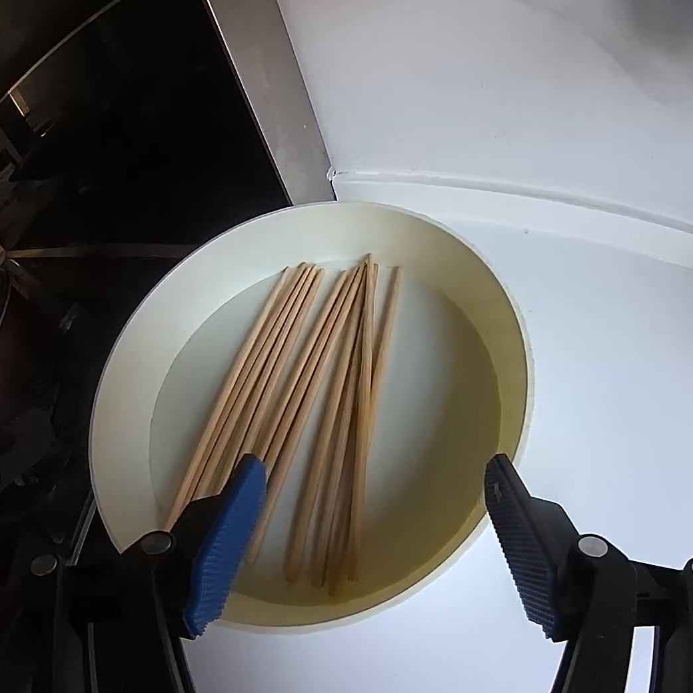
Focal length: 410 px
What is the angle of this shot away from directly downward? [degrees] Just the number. 36
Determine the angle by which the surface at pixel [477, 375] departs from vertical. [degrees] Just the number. 88
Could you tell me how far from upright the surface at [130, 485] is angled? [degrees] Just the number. 7
